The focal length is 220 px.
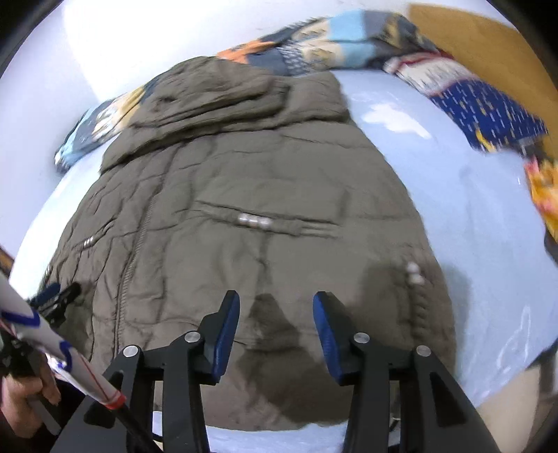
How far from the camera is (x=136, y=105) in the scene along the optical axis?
0.55 m

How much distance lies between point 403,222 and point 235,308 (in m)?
0.14

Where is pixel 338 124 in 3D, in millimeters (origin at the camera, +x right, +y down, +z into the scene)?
(81, -152, 243)

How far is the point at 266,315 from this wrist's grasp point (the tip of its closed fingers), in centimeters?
1.4

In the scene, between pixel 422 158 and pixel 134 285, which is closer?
pixel 134 285

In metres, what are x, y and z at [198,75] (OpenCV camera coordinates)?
(-0.128, -0.276, 0.260)

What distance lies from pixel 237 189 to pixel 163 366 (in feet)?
0.54

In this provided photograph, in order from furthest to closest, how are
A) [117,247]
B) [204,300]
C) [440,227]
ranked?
[117,247]
[440,227]
[204,300]

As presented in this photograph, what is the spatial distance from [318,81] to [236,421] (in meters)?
0.45

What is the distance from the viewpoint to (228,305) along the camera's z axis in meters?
0.10

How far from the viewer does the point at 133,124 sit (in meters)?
0.30

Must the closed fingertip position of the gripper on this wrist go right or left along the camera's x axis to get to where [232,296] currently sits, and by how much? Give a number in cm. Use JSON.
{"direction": "left", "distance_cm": 2.5}

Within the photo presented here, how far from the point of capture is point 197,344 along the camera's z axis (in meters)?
0.07

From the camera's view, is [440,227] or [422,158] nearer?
[440,227]

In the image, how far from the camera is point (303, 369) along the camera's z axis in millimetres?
110

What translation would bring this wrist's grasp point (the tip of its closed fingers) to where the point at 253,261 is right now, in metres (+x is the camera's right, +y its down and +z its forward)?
(-0.017, -0.022, 0.026)

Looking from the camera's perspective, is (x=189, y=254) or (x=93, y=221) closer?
(x=189, y=254)

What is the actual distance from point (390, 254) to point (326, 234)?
50 millimetres

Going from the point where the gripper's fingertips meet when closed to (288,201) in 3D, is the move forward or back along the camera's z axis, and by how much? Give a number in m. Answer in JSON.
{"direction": "forward", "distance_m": 0.047}

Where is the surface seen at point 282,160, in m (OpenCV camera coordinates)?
(0.006, -0.084, 0.212)

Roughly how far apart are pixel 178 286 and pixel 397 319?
6.27 inches

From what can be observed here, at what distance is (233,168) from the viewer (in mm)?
220

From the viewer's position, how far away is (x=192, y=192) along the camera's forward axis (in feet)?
0.69

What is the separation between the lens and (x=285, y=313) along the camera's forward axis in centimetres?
13.1

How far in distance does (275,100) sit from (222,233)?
220mm

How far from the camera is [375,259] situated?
135 millimetres

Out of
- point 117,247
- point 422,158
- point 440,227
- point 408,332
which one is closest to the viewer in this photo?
point 408,332
